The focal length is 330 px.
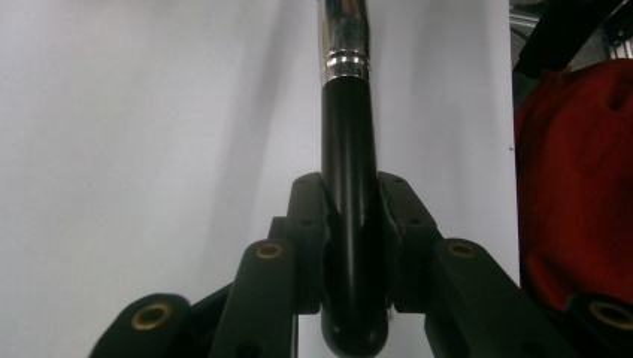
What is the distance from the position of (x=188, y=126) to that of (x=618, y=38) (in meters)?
1.44

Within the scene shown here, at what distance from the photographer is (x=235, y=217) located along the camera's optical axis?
0.533 feet

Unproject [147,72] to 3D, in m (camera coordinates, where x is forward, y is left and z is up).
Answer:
(0.189, 0.100, 0.063)

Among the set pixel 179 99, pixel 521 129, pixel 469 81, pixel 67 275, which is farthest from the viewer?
pixel 521 129

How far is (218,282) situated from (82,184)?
0.09 metres

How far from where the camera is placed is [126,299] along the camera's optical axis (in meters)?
0.14

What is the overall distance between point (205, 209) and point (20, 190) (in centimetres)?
9.1

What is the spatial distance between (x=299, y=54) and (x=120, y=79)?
10.6 cm

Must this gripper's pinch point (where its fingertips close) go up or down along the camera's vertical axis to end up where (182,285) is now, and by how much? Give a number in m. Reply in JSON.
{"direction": "down", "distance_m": 0.042}

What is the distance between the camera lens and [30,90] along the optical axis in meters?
0.18

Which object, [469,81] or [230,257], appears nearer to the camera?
[230,257]

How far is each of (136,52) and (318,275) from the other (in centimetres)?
18.9

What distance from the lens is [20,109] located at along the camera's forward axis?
174mm

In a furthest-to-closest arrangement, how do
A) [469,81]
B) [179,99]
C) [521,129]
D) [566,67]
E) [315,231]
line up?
1. [566,67]
2. [521,129]
3. [469,81]
4. [179,99]
5. [315,231]

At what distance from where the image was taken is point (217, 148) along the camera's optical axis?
0.17 metres

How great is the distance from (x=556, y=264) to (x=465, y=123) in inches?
3.98

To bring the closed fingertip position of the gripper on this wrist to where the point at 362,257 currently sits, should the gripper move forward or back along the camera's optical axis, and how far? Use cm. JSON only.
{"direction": "back", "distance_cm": 2.9}

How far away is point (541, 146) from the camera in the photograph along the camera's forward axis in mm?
231

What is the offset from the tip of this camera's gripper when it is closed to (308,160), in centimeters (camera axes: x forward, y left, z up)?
(6.3, 1.4, 1.8)

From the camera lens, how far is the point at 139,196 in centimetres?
16.2

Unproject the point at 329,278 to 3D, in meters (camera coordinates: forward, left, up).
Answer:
(0.085, -0.003, -0.026)

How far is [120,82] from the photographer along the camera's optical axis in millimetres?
185

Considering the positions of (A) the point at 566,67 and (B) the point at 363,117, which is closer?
(B) the point at 363,117

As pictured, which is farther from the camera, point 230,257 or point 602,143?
point 602,143

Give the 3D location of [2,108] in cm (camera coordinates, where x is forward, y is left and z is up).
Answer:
(17.4, 17.0, 3.9)

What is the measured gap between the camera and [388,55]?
20.8cm

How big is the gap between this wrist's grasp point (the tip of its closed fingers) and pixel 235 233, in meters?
0.07
